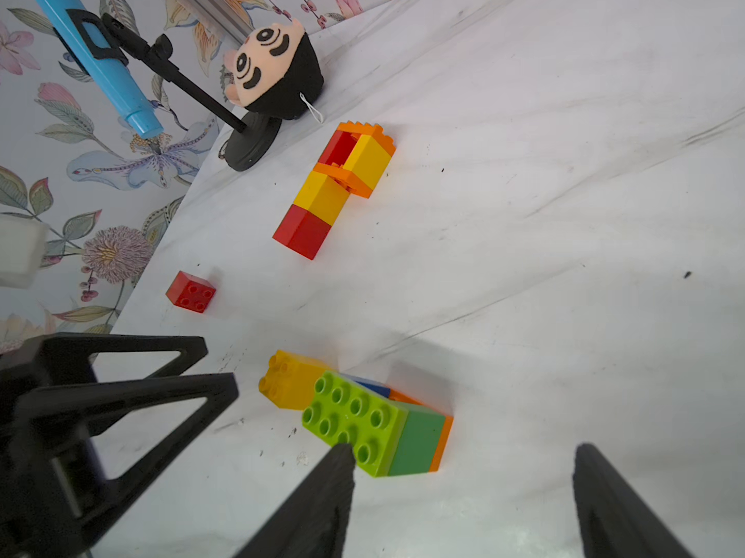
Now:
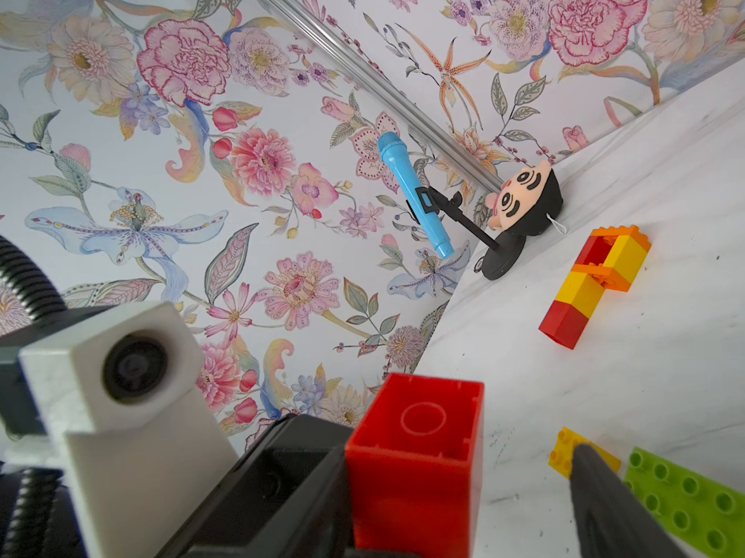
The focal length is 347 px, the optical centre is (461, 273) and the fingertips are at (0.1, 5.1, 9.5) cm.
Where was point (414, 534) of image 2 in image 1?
out of view
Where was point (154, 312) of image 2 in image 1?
out of view
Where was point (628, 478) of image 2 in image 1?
[312, 405]
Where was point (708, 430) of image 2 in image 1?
[407, 337]
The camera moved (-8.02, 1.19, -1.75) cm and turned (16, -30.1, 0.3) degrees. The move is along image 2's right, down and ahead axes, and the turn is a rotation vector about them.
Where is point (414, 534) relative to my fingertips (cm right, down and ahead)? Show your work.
In image 1: out of view, so can't triangulate
Depth by eye ≈ 8.0 cm
Right of the camera ≈ -1.1 cm
Down from the camera ≈ 5.6 cm
Offset = (right, down, depth) − fingertips = (-1.1, 5.6, 8.0) − (0.1, 5.1, 9.5) = (-1.2, 0.5, -1.5) cm
Is that point where the fingertips would close? yes
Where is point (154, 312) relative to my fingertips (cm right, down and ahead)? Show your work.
In image 1: out of view, so can't triangulate
Depth by eye ≈ 10.8 cm
Right of the camera = (x − centre x) × depth / focal length = (154 − 461) × 10.8 / 347 = -9.6 cm
Down from the camera = (y − centre y) × depth / focal length = (312 − 273) × 10.8 / 347 = 1.2 cm
Offset = (right, down, depth) − fingertips = (-9.6, 1.2, 10.8) − (0.1, 5.1, 9.5) = (-9.7, -3.9, 1.3) cm
Is that point where the fingertips would close? no
